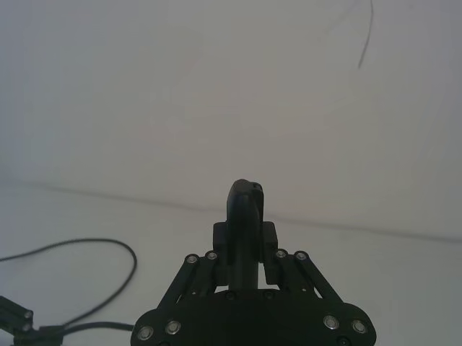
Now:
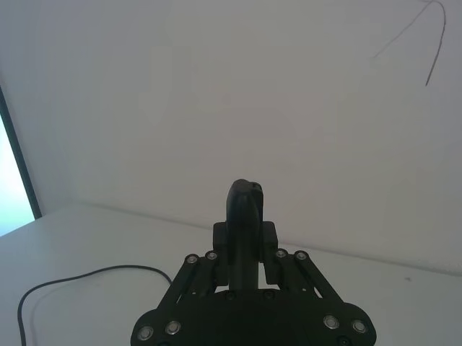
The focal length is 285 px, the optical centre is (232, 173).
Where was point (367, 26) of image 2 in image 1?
out of view
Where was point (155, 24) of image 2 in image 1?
out of view
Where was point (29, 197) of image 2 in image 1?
out of view
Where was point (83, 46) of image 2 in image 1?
out of view
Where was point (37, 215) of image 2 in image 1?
out of view
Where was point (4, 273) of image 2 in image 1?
out of view
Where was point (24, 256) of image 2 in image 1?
out of view
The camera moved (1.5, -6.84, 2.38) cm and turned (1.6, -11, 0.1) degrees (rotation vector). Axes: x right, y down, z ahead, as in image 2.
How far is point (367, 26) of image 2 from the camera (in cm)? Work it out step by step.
Match in image 1: out of view, so can't triangulate
Estimated depth ≈ 41.3 cm
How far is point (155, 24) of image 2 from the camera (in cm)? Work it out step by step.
Match in image 1: out of view, so can't triangulate
Estimated depth ≈ 53.6 cm
